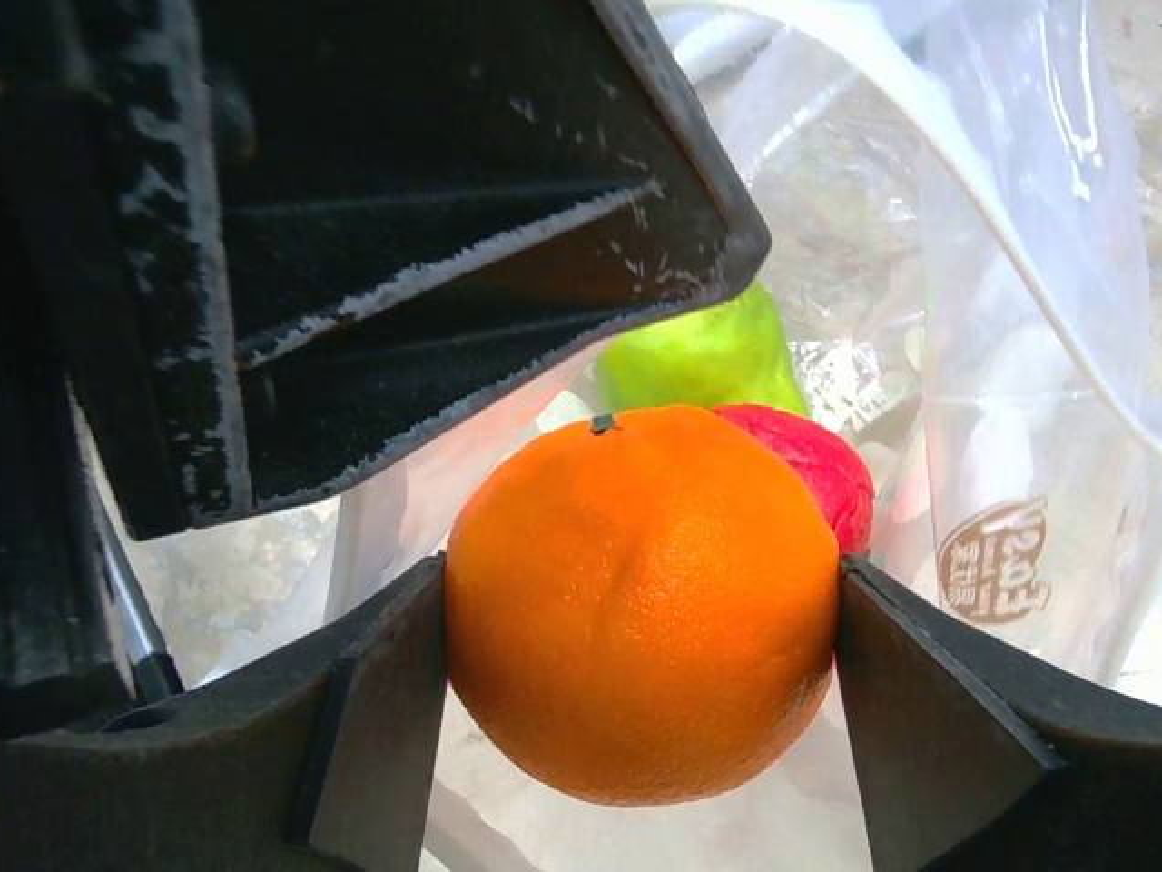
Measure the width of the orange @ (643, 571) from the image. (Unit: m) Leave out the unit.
0.064
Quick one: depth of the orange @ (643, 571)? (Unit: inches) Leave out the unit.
4.5
